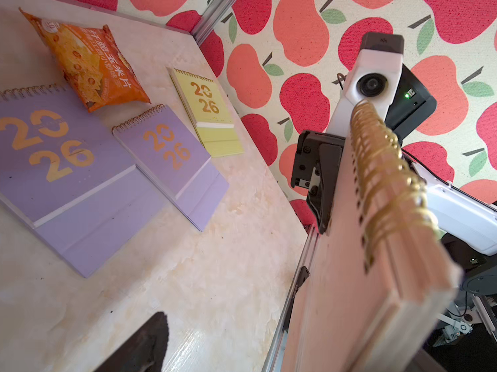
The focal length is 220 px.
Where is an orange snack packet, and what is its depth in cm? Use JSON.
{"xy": [99, 75], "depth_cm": 33.5}
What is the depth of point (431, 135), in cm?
60.9
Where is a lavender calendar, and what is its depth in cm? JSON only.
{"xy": [41, 152], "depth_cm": 27.8}
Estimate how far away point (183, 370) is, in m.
0.311
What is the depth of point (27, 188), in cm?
25.5
